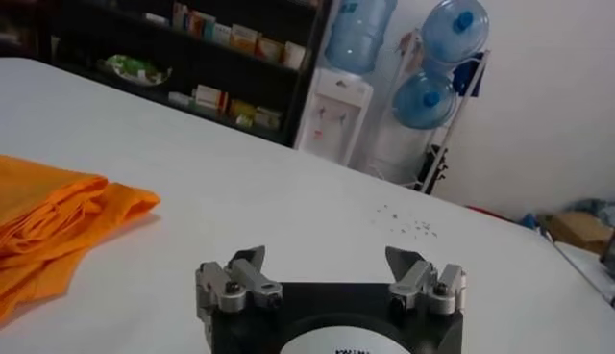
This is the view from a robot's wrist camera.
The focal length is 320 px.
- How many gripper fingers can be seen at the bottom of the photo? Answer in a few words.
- Two fingers
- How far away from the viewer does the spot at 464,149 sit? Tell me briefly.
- About 1887 mm.
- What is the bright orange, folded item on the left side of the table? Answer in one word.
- Cloth
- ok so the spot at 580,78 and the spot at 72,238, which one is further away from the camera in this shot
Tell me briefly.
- The spot at 580,78, I'd say.
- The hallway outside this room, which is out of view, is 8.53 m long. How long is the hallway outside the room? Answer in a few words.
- 8.53 m
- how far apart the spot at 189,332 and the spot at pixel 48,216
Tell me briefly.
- Around 168 mm, point to point.
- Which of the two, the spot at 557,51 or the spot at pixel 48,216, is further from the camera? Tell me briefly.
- I'd go with the spot at 557,51.
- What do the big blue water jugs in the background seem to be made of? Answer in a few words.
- Clear blue plastic
